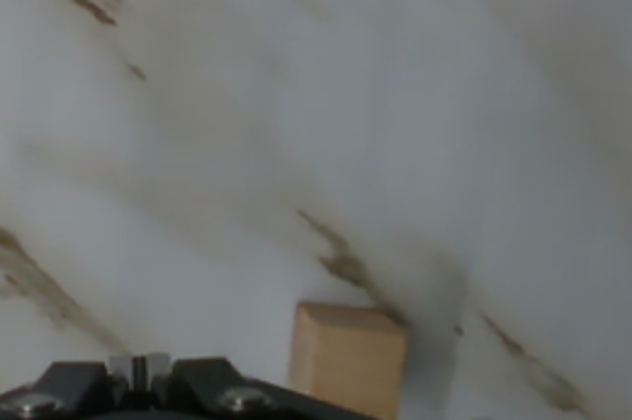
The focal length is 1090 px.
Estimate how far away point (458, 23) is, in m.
0.391
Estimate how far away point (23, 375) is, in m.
0.383
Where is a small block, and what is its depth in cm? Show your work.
Location: (351, 338)
Edges: (293, 352), (401, 368)
Span in pixels = √((401 − 293)² + (368 − 352)²) = 109 px
True span ≈ 3.6 cm
Depth = focal length × true span ÷ span in pixels = 1090 × 3.6 ÷ 109 = 36.0 cm
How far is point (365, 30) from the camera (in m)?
0.388
